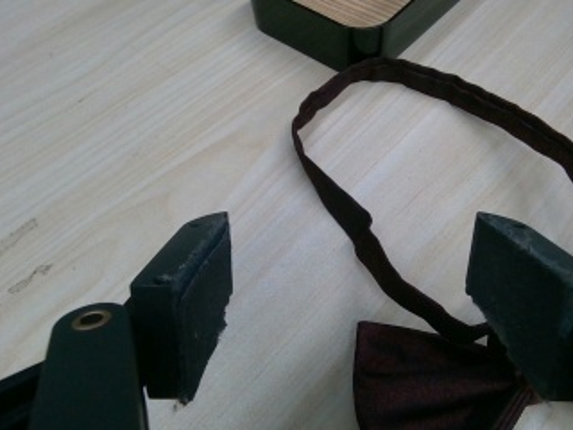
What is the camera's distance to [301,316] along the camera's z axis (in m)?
0.152

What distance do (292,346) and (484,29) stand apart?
214 millimetres

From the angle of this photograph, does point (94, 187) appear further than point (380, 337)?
Yes

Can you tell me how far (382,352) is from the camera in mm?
135

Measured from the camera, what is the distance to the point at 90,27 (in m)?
0.264

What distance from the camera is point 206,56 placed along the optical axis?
0.237 m

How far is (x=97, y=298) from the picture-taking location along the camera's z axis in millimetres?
166

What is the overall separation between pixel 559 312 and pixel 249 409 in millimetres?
108

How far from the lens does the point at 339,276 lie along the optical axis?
0.518 ft

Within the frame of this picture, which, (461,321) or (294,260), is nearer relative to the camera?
(461,321)

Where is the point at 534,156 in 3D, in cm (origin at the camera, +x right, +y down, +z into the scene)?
(11.8, -2.8, 17.6)

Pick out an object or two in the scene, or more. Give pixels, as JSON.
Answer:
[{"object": "dark maroon bow tie", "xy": [425, 380]}]

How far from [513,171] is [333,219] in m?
0.088

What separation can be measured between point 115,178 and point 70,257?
43 mm

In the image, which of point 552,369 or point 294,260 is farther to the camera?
point 294,260

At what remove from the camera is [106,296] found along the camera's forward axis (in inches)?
6.54

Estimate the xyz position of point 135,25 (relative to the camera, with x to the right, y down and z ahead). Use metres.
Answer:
(-0.098, -0.123, 0.260)

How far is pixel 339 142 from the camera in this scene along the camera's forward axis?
0.193m
